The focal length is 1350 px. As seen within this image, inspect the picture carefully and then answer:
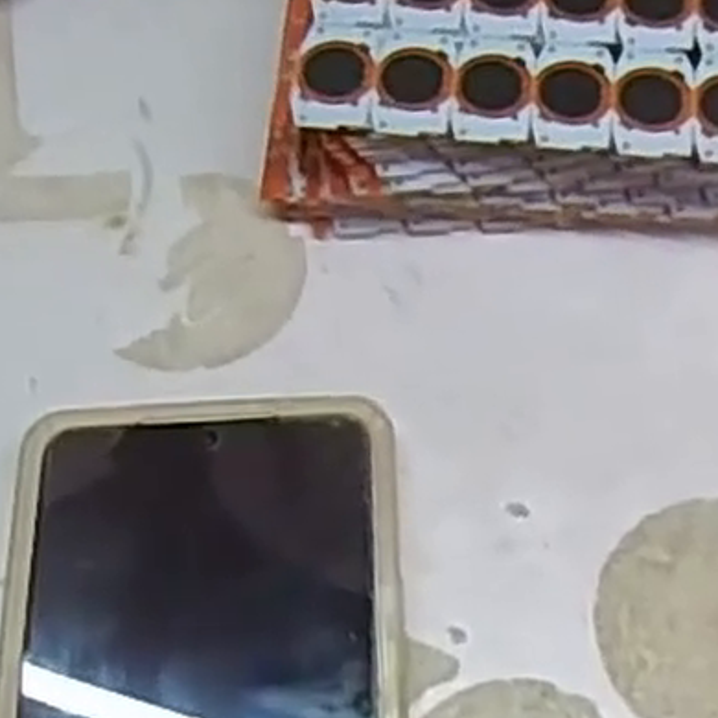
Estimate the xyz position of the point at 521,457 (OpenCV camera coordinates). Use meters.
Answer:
(0.037, 0.022, 0.310)

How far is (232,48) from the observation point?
1.181 ft

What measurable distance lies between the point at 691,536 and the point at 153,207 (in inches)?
6.09

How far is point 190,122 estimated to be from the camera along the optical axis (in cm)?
35.3

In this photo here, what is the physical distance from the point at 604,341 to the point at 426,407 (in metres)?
0.05

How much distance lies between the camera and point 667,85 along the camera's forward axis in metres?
0.30

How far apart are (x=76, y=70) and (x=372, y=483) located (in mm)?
147

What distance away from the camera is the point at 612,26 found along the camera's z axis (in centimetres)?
31.1

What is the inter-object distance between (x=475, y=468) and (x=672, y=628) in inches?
2.17

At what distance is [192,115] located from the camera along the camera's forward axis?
1.161 ft

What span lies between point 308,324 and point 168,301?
1.40 inches

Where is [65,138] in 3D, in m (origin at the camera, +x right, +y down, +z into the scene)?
(-0.077, -0.058, 0.354)

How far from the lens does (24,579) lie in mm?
292

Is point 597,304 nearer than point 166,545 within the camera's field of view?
No

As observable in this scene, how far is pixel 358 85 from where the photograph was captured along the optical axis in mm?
306

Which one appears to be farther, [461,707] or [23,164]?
[23,164]

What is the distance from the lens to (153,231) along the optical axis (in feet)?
1.12

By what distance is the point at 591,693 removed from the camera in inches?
11.30

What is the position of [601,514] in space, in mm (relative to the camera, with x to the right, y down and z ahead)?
(54, 35, 303)

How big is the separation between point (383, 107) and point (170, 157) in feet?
0.24

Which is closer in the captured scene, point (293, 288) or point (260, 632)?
point (260, 632)
